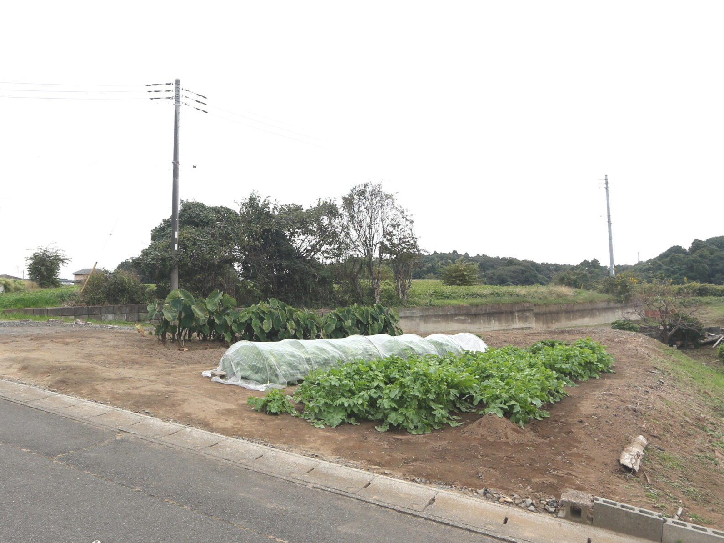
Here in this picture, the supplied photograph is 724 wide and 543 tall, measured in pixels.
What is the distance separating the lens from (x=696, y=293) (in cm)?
3878

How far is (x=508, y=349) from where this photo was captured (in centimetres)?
1027

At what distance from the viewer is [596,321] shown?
35.1 meters

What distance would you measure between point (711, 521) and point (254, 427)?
454 cm

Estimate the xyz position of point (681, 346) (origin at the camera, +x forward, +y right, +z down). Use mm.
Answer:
(23138, 12099, 2851)

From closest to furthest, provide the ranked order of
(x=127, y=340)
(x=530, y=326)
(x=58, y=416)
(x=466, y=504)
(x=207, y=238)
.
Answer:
(x=466, y=504), (x=58, y=416), (x=127, y=340), (x=207, y=238), (x=530, y=326)

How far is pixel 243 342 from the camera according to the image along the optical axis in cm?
977

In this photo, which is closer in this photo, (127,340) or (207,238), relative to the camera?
(127,340)

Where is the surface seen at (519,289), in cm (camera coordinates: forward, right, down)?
(3470, 924, 106)

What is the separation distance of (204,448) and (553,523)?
337 centimetres

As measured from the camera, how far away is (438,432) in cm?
686

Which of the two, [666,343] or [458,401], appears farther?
[666,343]

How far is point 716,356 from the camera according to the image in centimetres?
2057

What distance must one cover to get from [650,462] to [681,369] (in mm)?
9511

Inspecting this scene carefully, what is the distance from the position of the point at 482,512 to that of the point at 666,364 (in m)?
11.3

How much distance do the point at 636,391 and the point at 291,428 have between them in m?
5.83

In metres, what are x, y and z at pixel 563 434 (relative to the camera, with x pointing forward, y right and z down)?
(6.93, 2.32, 1.90)

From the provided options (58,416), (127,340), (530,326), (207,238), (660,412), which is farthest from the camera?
(530,326)

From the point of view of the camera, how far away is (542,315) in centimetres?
3104

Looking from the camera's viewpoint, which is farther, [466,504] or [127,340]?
[127,340]

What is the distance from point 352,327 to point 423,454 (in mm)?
9749

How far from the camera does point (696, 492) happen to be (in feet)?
18.7

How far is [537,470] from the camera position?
5.82 m
